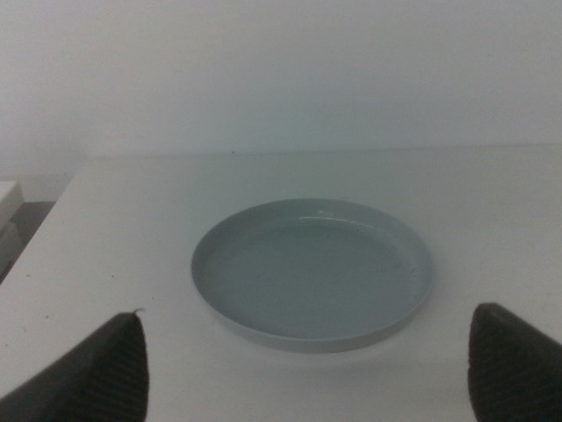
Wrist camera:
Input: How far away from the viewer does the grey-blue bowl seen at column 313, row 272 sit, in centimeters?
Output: Roughly 41.7 centimeters from the viewpoint.
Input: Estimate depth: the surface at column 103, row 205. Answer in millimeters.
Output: Estimated at 530 millimeters.
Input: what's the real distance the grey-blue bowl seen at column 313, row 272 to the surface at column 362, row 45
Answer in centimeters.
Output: Just about 28.3 centimeters.
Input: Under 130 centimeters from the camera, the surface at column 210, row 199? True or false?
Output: true
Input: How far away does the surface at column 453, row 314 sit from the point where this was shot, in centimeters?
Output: 37.4 centimeters or so.
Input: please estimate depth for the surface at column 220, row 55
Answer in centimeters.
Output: About 57.2 centimeters from the camera.
